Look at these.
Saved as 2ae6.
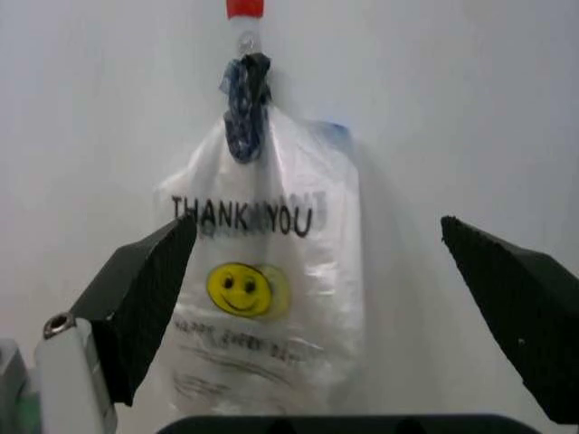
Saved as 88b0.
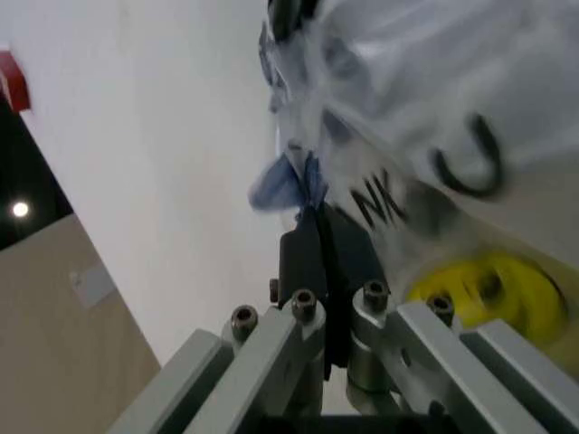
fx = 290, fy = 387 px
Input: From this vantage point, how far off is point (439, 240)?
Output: 0.195 metres or so.
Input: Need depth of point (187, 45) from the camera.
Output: That's 0.358 metres.
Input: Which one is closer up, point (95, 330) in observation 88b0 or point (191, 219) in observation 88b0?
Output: Point (191, 219) in observation 88b0, by the look of it.
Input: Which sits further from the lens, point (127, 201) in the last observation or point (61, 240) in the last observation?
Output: It's point (61, 240) in the last observation.
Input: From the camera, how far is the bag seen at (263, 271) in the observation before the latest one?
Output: 0.428 metres from the camera.
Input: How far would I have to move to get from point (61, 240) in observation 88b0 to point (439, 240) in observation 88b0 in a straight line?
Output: Approximately 2.535 metres.
